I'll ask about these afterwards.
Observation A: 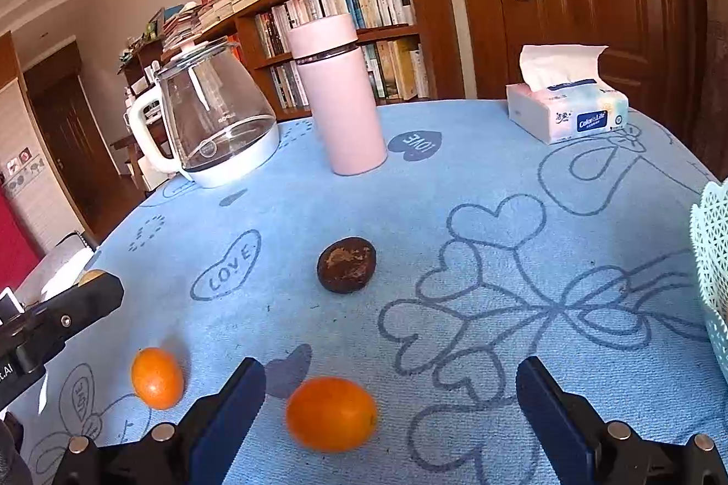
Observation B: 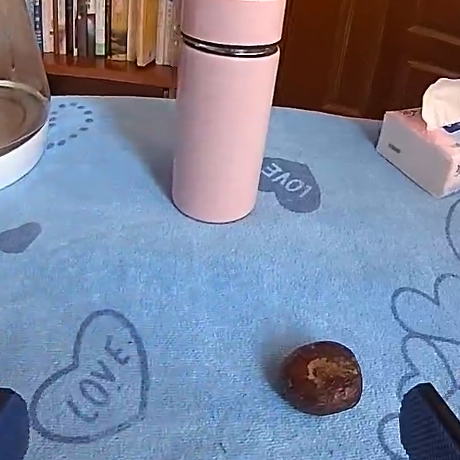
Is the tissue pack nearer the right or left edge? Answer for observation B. Right.
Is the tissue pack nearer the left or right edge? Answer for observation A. Right.
